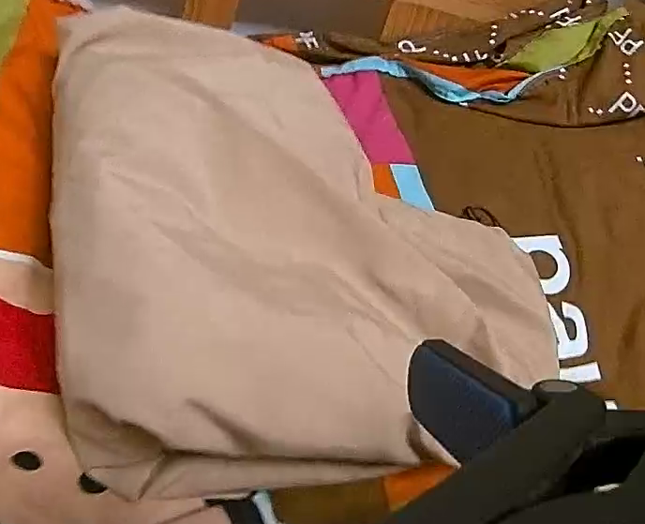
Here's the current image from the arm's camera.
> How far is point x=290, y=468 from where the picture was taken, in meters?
Around 0.341 meters.
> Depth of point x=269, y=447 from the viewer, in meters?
Roughly 0.295 meters.
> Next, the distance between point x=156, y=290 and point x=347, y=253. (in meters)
0.122 meters
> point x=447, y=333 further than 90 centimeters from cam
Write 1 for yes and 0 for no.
0
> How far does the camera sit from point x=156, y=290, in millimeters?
It's about 292 millimeters away.
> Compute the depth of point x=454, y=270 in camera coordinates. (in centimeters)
It's 41.8 centimeters away.
